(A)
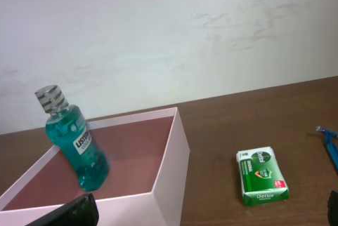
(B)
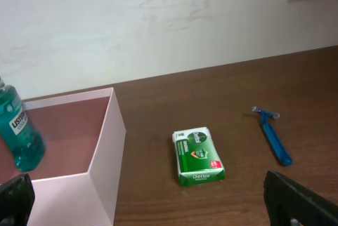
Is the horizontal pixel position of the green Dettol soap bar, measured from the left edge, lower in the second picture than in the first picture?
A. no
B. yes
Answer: B
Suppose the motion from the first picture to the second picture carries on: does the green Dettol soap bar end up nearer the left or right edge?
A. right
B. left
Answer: B
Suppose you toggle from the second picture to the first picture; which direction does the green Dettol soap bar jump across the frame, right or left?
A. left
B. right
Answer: B
